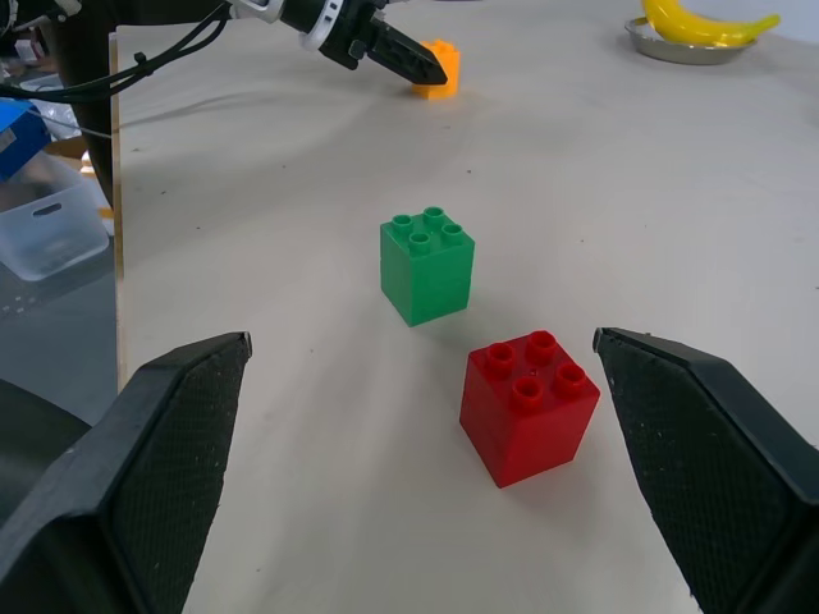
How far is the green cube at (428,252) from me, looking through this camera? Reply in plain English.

The depth is 20.8 cm.

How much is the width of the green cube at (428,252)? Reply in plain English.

About 4.2 cm across.

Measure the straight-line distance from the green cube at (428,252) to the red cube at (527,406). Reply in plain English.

About 8.4 cm, straight-line.

